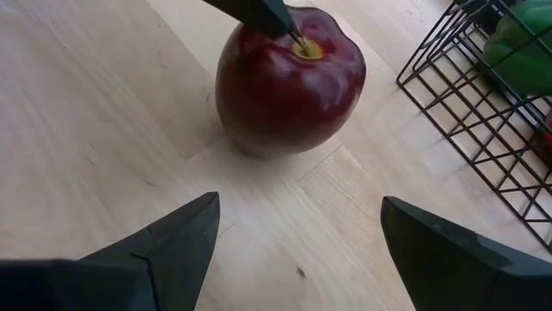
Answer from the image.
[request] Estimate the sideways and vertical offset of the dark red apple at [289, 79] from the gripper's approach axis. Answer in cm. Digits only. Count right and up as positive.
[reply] -0.6, 4.6
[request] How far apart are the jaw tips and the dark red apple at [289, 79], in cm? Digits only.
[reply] 5.0
